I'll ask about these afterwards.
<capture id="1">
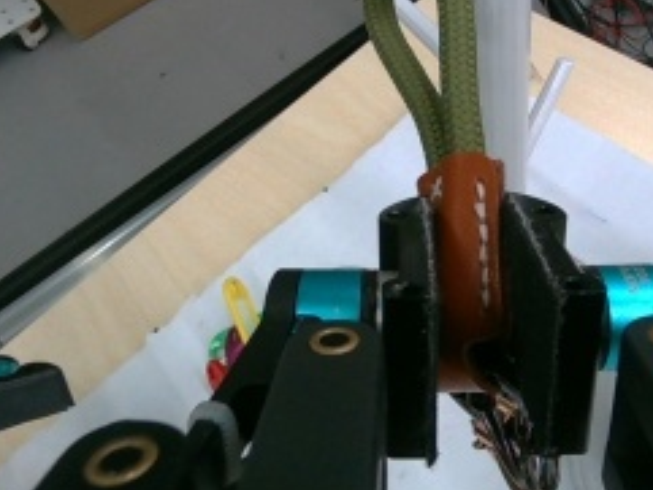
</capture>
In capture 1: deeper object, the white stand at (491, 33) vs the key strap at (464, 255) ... The white stand.
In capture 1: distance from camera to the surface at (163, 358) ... 341 mm.
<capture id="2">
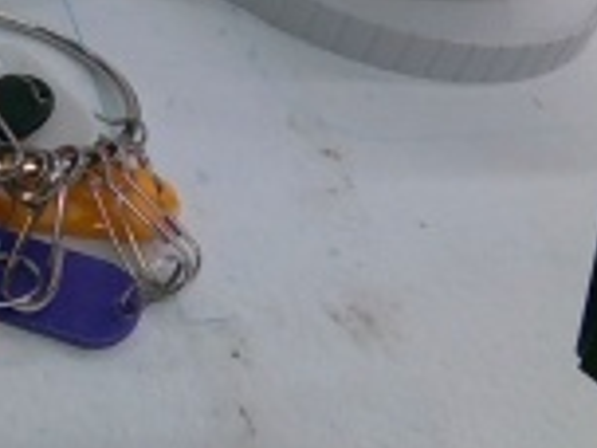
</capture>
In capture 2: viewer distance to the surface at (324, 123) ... 255 mm.
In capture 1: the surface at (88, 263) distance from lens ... 1287 mm.
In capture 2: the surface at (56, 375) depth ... 174 mm.
